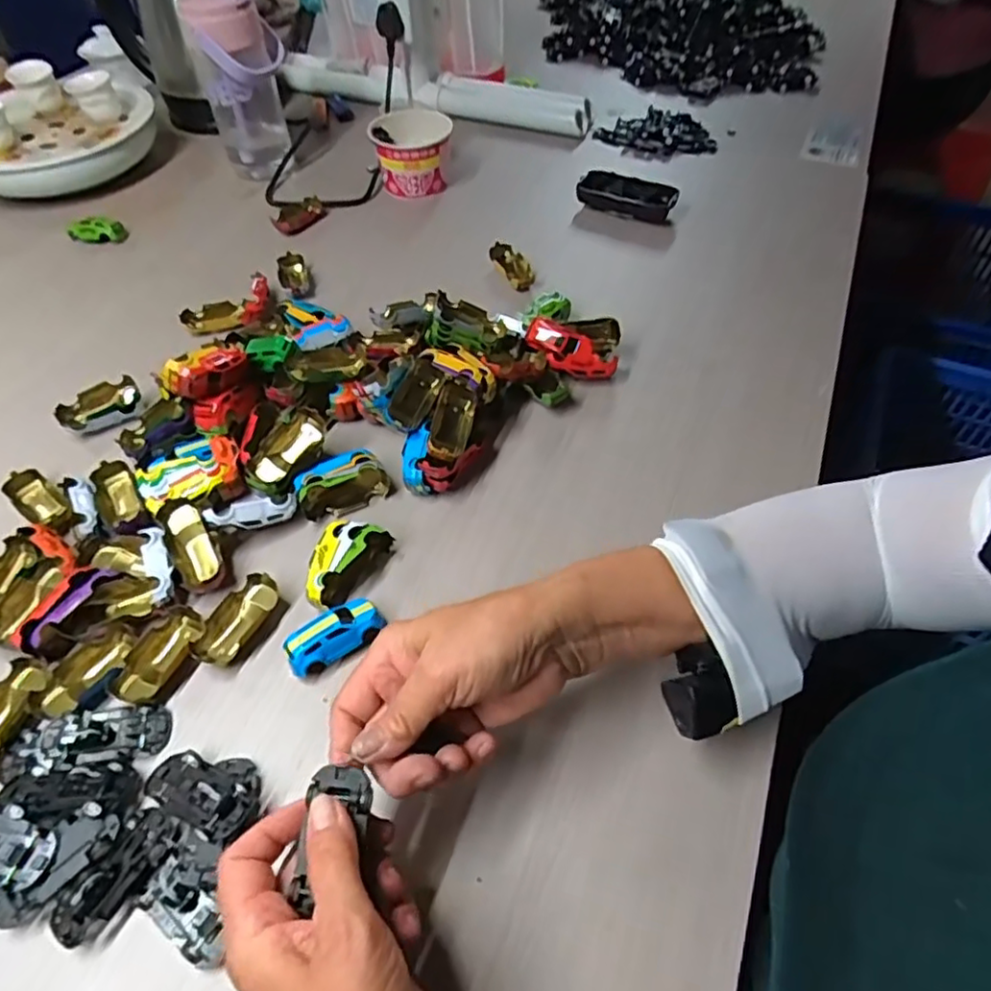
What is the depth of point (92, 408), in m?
0.526
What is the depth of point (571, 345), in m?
0.531
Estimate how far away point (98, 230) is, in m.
0.705
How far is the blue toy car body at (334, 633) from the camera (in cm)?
40.3
